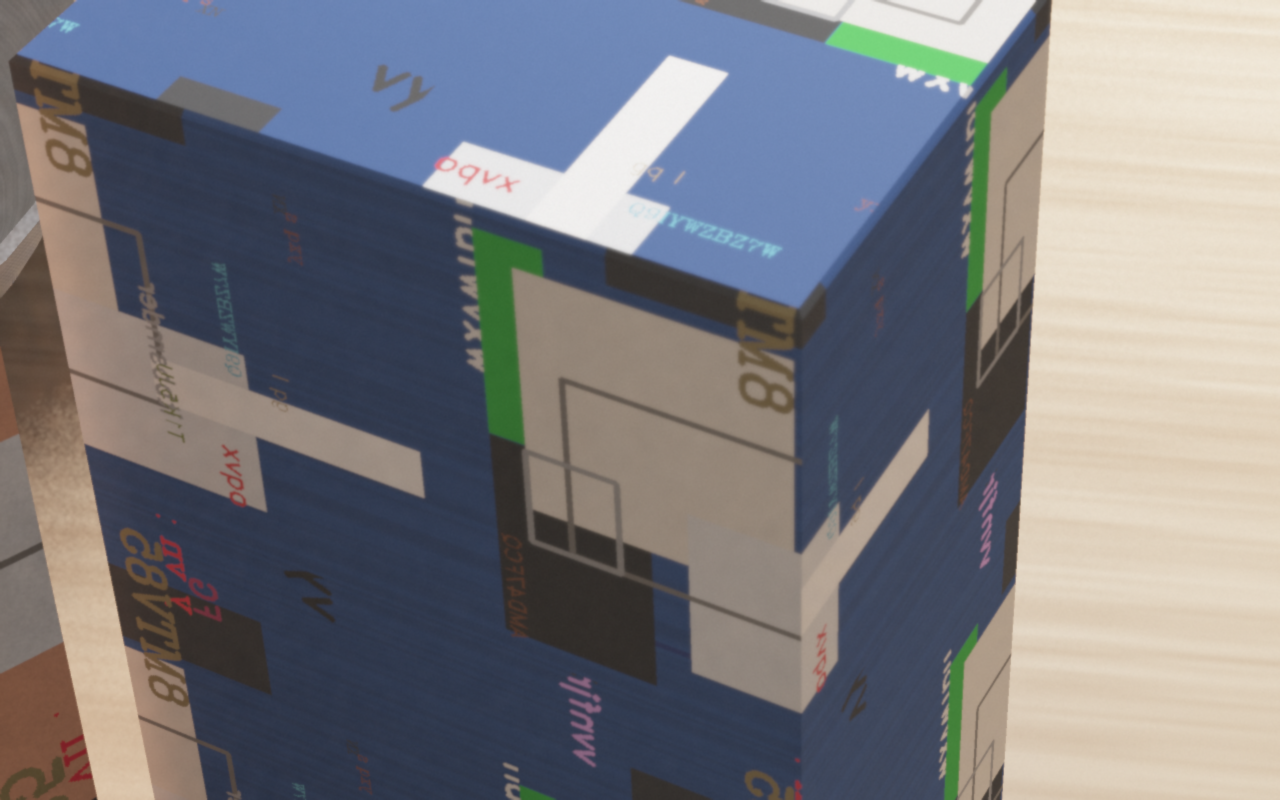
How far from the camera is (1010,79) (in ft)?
1.271

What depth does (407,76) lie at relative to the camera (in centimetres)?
38.2

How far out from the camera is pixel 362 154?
0.372 m

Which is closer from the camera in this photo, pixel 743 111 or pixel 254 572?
pixel 743 111

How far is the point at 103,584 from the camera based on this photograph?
0.549 metres

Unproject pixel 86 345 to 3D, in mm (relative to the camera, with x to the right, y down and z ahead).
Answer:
(-70, -7, 416)

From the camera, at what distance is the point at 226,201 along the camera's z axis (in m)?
0.384

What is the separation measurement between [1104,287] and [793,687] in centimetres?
22.5

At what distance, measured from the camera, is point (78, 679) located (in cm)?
53.3

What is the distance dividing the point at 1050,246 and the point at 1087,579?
0.086 m

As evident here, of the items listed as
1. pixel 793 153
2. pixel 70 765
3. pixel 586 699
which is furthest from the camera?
pixel 70 765

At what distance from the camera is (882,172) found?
0.366 metres

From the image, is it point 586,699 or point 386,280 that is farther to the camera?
point 586,699

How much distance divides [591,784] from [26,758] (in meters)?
0.086

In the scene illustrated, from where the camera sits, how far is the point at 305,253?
383 millimetres

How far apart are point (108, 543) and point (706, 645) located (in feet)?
0.307

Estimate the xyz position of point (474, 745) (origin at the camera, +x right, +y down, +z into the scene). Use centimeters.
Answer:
(-2.1, 4.5, 42.8)

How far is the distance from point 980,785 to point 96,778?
140 millimetres

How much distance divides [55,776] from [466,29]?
135mm

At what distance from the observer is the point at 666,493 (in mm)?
378

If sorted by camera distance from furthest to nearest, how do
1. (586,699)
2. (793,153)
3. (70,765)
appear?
(70,765)
(586,699)
(793,153)

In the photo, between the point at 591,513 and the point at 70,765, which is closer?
the point at 591,513

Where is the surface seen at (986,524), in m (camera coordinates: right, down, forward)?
(0.046, 0.016, 0.436)
